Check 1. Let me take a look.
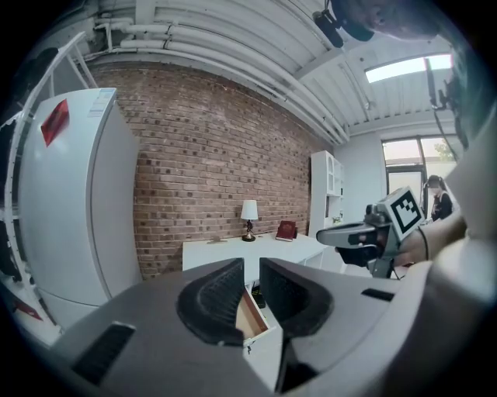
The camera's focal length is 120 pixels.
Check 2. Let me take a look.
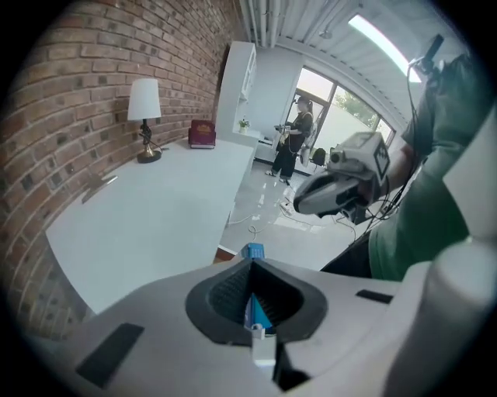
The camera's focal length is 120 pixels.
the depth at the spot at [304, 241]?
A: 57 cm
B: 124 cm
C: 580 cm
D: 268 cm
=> B
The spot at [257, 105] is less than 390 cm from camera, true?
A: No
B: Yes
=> B
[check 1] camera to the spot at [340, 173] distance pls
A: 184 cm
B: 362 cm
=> A
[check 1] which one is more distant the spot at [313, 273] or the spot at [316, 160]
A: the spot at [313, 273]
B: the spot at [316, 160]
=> B
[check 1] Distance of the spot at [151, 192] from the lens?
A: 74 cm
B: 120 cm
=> A
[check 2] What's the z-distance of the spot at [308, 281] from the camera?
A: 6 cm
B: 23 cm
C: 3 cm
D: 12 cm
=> A
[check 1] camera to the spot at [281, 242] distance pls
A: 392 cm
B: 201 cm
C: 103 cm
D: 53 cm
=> C
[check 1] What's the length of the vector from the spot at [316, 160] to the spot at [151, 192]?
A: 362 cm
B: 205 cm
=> B
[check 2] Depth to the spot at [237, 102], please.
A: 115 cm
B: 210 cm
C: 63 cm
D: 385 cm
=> A
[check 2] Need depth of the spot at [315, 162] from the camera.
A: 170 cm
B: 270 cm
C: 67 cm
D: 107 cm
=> B
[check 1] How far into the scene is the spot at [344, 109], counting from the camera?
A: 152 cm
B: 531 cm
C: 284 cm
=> A
